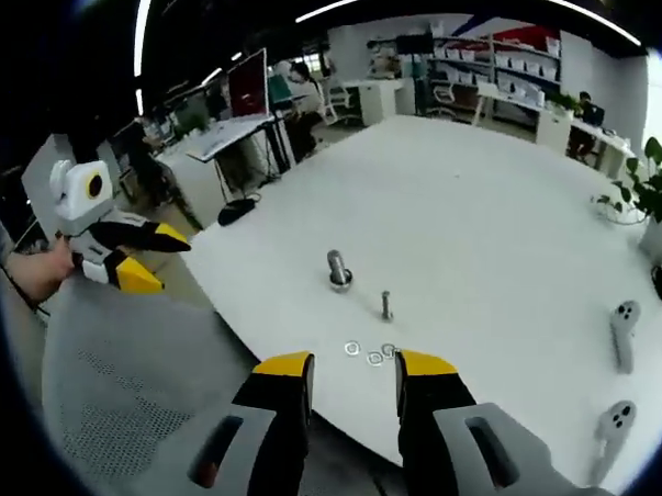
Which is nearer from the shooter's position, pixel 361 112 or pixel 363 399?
pixel 363 399

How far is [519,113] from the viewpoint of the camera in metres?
2.757

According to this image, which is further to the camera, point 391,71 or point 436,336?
point 391,71

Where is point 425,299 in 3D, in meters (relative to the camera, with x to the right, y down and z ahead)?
(0.134, 0.073, 0.306)

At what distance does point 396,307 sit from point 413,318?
2.9 centimetres

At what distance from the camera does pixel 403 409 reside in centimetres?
6.4

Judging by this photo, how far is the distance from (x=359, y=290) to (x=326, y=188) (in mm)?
329

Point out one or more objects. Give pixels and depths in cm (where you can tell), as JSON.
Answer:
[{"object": "worktop", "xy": [492, 186], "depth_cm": 47.2}, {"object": "threaded stud", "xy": [388, 305]}]

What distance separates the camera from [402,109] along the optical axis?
10.473ft

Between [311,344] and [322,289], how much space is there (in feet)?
0.303

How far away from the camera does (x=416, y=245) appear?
0.384 metres

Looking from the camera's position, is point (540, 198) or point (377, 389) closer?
point (377, 389)

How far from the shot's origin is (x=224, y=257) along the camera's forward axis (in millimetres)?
470

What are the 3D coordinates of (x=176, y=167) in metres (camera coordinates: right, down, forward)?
(-1.391, -0.718, 1.646)

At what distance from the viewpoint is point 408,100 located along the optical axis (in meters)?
3.080

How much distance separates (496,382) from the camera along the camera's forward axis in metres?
0.192

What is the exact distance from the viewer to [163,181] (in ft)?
9.705

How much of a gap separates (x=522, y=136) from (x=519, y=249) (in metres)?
4.015
